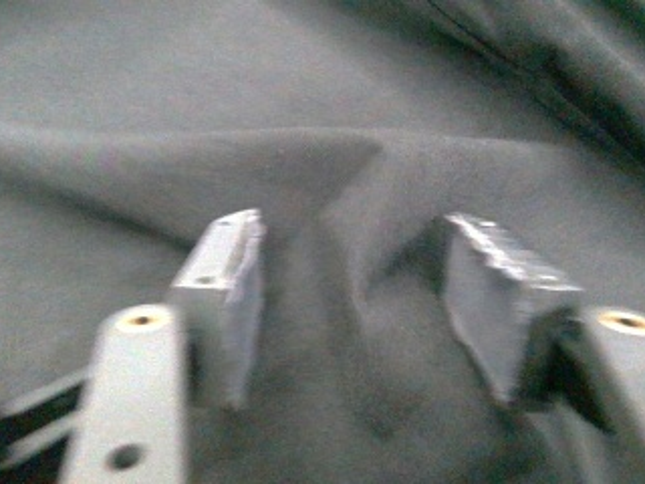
Operator: So how far away from us is the point at (x=85, y=65) in this picture? Roughly is fine.
Robot: 6 inches
Operator: distance the point at (x=150, y=53) and the point at (x=307, y=43)
Roughly is fine.
Robot: 2 inches
Operator: Quick sanity check: the point at (x=307, y=43) more than 4 inches out from the camera? (Y/N)
Robot: Y
Operator: Give me the difference in range between the point at (x=575, y=33) and the point at (x=93, y=412), the first being farther. Roughly is fine.
Robot: 4 inches
Operator: If I'm looking through this camera, how far away is the point at (x=458, y=240)? Roughly is fine.
Robot: 4 inches
